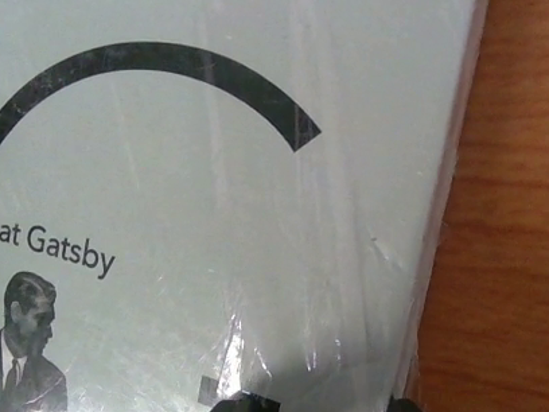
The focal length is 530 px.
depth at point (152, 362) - 3.8 inches
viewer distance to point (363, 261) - 3.2 inches
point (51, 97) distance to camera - 4.4 inches
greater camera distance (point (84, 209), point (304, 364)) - point (84, 209)
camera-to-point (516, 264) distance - 3.4 inches
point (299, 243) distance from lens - 3.4 inches
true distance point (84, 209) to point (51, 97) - 1.0 inches
